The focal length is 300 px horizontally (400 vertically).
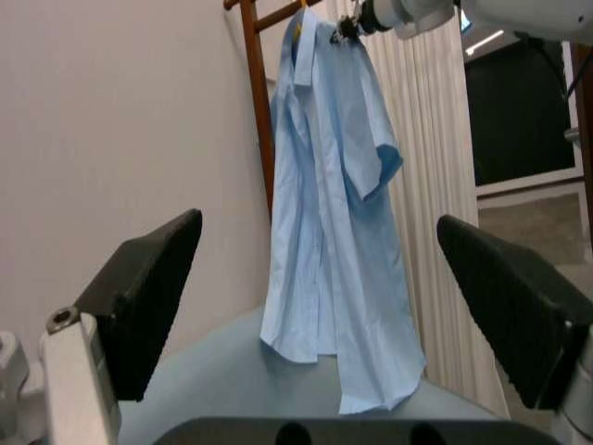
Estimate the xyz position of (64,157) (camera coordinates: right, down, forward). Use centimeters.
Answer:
(-38.0, -8.5, 49.3)

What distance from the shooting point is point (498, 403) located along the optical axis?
1.06 metres

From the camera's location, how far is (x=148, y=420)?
1.742 ft

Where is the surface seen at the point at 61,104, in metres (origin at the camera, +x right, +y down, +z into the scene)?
(-0.387, -0.152, 0.497)

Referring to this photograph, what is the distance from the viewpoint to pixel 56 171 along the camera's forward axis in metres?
0.48

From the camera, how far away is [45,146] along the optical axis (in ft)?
1.55

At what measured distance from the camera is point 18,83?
45.2cm

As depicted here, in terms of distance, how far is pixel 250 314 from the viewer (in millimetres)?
793

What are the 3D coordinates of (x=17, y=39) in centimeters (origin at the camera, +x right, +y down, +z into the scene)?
(-42.0, -21.2, 45.5)

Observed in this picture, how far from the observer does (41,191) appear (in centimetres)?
46.5

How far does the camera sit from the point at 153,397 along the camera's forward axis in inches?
22.02

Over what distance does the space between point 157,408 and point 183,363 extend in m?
0.09

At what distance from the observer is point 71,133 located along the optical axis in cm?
50.5
